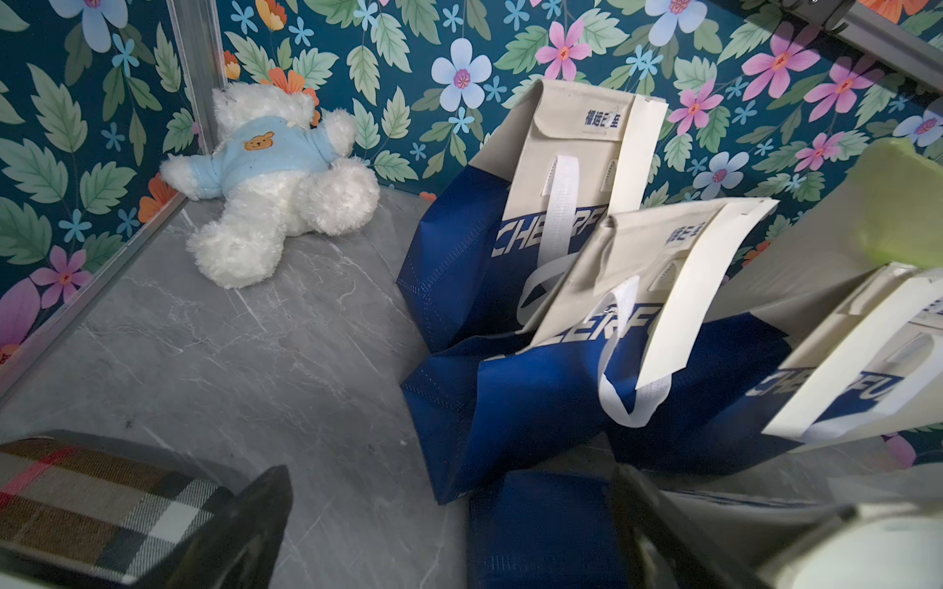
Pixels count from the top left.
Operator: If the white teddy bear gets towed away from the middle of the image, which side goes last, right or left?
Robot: right
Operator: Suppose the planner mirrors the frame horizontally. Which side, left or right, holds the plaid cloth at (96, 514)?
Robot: right
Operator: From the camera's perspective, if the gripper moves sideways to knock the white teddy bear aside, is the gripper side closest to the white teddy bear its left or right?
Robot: left
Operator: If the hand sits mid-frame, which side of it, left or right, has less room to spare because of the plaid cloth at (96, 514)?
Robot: left
